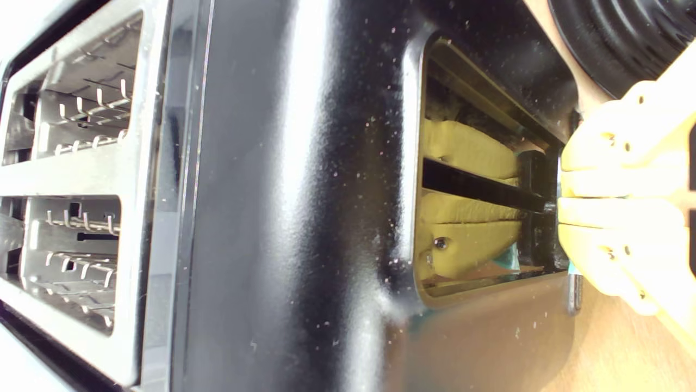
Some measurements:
What's the z-distance of point (668, 360) from the camera? A rough figure will do.

About 0.22 meters.

What distance is point (657, 341) from the camera at? A rough figure will do.

Roughly 0.22 meters from the viewpoint.

Estimate the distance from the camera to point (665, 374). A rough figure will do.

About 0.22 meters.

Using depth, how far is point (657, 341) from point (665, 374)? A rough figure will do.

0.02 meters

